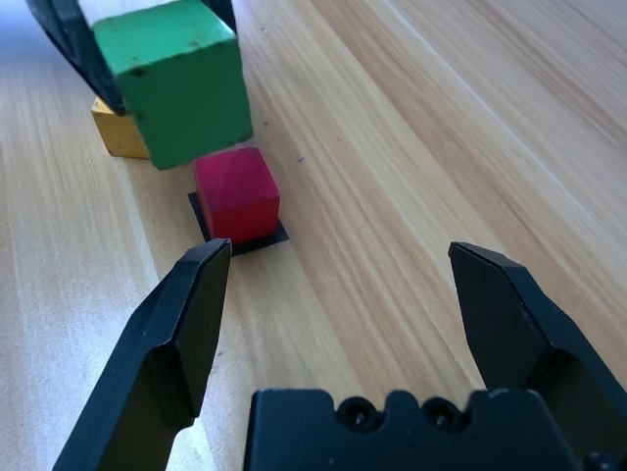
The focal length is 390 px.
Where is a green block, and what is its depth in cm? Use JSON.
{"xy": [172, 58], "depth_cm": 11.8}
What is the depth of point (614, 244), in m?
0.279
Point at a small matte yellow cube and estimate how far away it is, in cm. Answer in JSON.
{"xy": [120, 136], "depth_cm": 24.6}
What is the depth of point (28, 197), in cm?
23.7
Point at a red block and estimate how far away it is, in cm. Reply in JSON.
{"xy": [236, 186], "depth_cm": 21.4}
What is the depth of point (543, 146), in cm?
32.8
